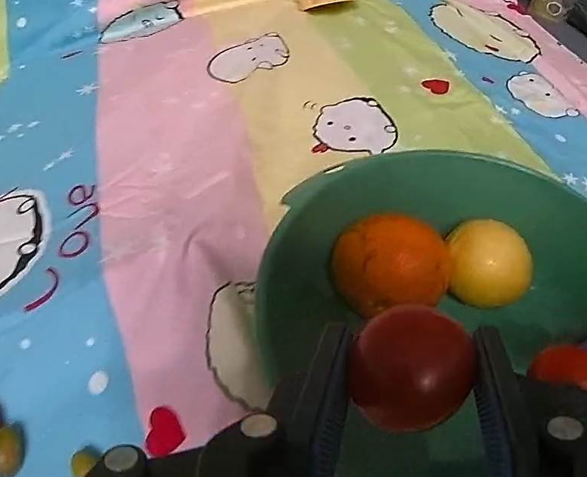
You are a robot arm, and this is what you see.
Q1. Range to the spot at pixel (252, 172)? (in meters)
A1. Looks like 0.319 m.

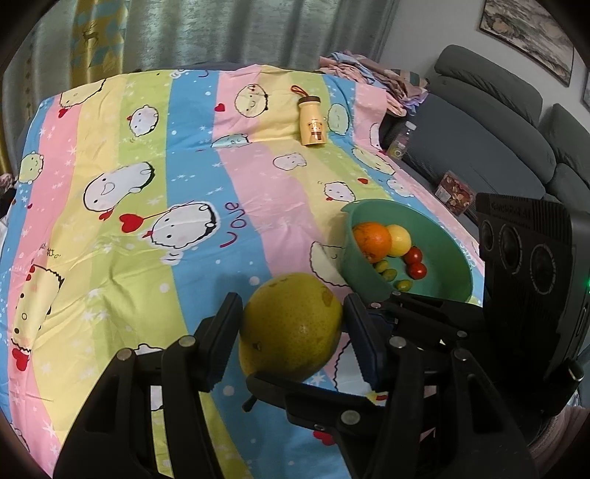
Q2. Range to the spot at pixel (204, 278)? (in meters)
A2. Looks like 0.252 m.

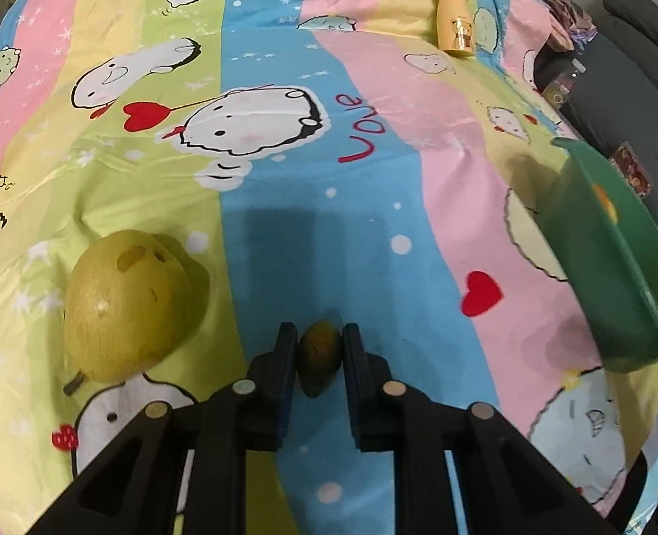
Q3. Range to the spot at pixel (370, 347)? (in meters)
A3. Looks like 0.136 m.

